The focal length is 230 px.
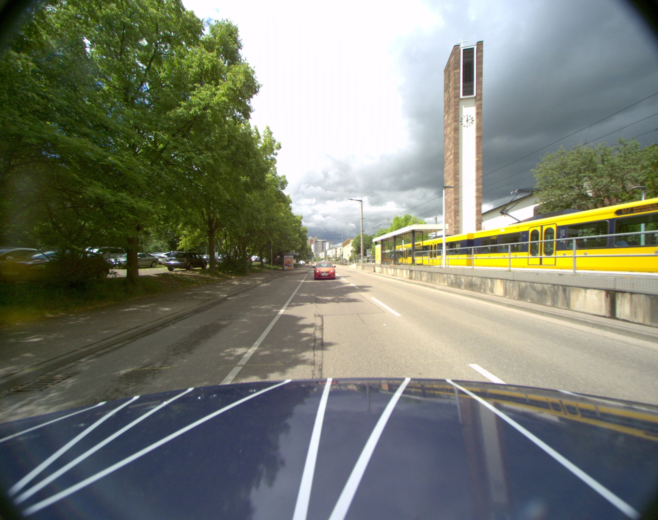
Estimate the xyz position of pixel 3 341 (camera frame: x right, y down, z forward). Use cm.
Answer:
(-662, 159, 469)

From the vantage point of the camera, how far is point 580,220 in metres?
10.1

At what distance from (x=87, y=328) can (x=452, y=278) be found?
12.3 m

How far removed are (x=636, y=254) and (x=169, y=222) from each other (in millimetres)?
16675

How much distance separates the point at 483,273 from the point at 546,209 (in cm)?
1498

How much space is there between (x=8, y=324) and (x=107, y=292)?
4190 mm

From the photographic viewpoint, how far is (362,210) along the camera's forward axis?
1233 inches

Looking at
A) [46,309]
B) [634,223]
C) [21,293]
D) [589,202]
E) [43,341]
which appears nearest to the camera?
[43,341]

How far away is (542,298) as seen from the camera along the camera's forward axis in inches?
244

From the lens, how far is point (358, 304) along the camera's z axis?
27.6 feet

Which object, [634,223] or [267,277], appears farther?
[267,277]

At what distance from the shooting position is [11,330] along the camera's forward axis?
531 cm

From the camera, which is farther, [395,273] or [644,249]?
[395,273]

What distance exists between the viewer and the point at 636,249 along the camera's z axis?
27.5ft

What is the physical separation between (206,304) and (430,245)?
833 inches

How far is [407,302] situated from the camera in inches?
337

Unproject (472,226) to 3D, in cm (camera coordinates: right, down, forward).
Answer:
(2281, -577, 3721)

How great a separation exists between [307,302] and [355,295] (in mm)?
2368

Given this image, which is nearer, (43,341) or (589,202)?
(43,341)

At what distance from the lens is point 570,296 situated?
547 centimetres

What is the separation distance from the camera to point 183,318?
7.06 meters

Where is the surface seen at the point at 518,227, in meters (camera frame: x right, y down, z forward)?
(10.83, -2.01, 13.31)

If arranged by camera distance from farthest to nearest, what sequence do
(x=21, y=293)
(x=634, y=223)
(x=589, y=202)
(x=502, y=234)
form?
(x=589, y=202) → (x=502, y=234) → (x=634, y=223) → (x=21, y=293)
